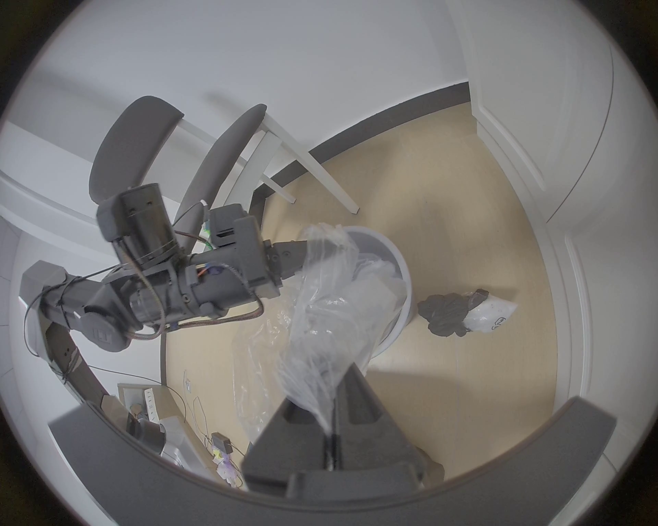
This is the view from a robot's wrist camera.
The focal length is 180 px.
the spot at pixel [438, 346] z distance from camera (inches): 14.3
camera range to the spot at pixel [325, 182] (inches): 18.3
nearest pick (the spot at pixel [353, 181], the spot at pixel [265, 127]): spot at pixel [265, 127]
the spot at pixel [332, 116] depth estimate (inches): 22.5
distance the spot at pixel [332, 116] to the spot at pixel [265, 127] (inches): 17.3
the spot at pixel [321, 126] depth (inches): 24.2
